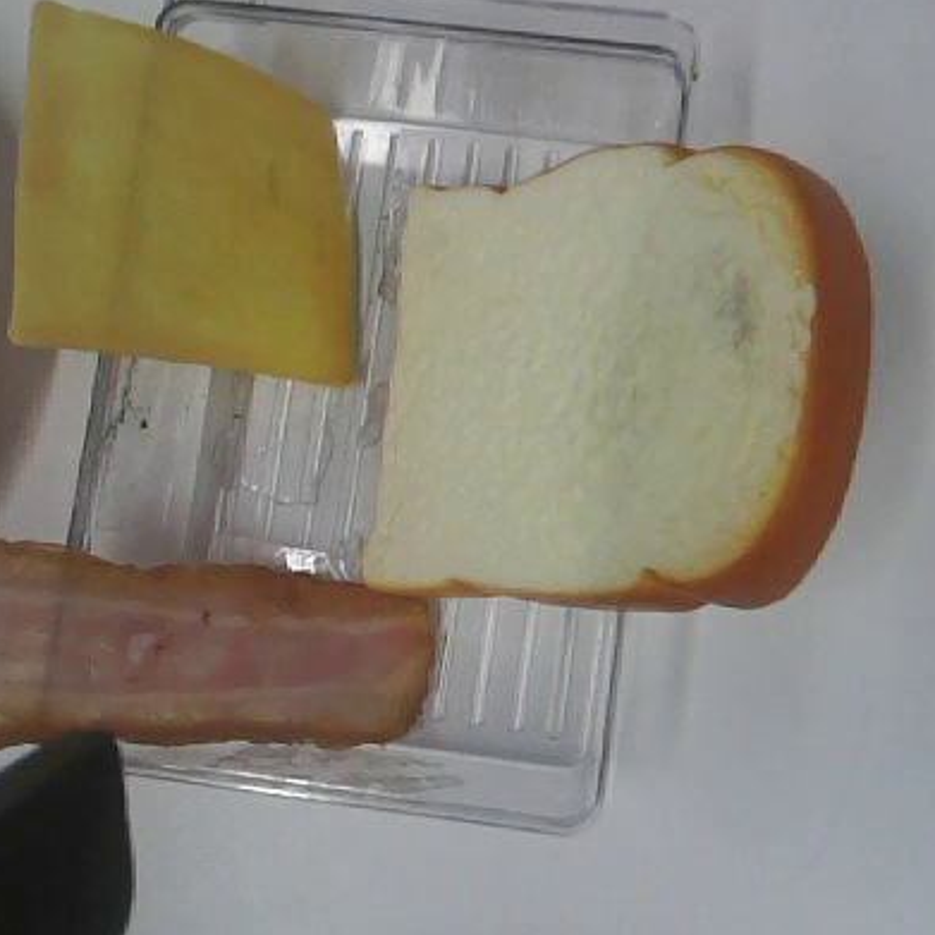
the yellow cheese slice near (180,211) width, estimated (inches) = 3.4
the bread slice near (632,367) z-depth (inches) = 10.3
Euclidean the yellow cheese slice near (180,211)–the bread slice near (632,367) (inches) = 4.8
